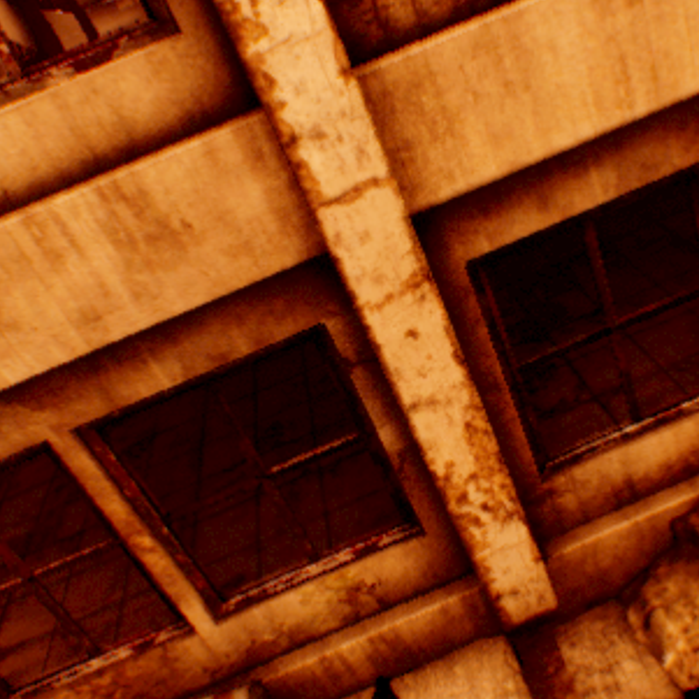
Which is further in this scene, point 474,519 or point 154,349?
point 474,519

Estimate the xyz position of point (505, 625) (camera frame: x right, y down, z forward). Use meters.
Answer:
(1.01, 1.75, 4.66)

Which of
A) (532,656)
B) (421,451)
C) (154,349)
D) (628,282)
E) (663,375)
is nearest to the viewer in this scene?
(154,349)

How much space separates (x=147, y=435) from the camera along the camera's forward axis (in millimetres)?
7902

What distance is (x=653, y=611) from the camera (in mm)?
4385

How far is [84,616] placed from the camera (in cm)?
590

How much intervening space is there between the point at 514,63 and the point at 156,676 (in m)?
4.07

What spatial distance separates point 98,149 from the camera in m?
3.26

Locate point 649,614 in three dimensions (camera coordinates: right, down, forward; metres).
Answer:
(1.84, 1.61, 4.40)

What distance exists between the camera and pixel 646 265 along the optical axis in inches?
266

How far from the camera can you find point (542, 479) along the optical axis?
4.43 meters

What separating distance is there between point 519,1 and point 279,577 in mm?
3436

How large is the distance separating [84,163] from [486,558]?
3019mm

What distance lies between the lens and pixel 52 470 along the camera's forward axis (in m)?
8.09

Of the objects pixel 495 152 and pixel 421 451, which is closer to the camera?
pixel 495 152

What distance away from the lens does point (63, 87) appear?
314 cm

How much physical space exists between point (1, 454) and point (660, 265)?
555 centimetres

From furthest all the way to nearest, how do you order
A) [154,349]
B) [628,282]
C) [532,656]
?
1. [628,282]
2. [532,656]
3. [154,349]

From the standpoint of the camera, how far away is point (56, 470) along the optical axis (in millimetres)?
8053

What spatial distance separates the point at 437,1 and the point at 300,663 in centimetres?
383

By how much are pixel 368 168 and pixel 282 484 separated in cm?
364

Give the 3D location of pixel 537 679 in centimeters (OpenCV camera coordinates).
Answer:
(118, 203, 452)

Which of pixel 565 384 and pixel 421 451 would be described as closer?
pixel 421 451
